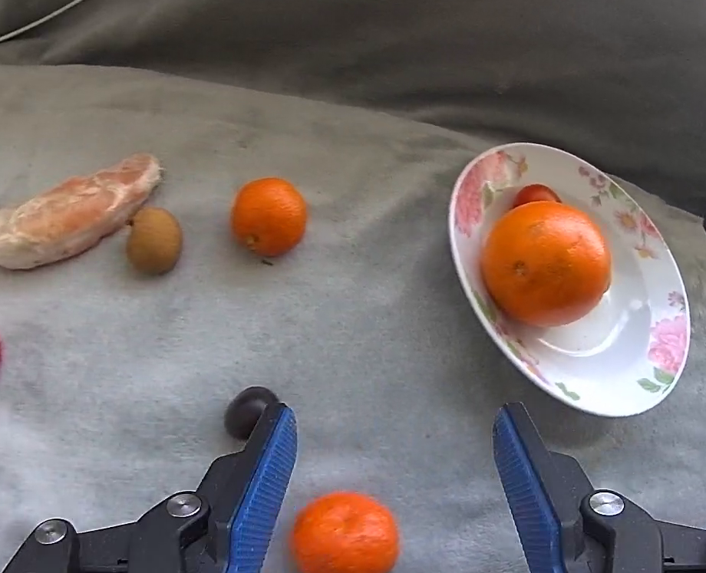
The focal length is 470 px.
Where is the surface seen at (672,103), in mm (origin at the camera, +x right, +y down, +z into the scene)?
(250, -149, 292)

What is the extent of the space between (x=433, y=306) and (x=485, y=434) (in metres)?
0.071

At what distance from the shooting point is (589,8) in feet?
0.791

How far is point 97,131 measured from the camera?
0.233 metres

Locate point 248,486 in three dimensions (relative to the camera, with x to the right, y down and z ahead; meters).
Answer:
(-0.021, 0.038, 0.084)

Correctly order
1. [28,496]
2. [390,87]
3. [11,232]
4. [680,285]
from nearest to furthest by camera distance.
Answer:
[28,496]
[11,232]
[680,285]
[390,87]

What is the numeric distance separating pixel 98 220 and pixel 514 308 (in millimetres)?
199

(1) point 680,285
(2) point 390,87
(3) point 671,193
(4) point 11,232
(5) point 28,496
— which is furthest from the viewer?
(3) point 671,193

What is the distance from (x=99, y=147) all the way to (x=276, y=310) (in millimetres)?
139

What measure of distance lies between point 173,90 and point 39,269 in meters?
0.135

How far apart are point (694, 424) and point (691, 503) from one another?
0.057 meters

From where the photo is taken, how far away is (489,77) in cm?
30.4

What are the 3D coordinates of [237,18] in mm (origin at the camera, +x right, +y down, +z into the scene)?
(-77, -171, 262)

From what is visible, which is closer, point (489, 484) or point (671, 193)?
point (489, 484)

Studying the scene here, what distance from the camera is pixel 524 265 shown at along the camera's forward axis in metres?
0.202

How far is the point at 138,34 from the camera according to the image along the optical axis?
0.261m

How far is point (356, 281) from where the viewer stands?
0.236 meters

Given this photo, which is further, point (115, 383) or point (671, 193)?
point (671, 193)

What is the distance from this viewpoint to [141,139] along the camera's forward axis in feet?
0.783

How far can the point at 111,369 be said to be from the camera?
184 millimetres

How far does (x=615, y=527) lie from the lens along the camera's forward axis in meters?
0.063

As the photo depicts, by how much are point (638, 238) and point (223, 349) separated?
274 millimetres

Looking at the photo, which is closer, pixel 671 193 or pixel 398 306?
pixel 398 306
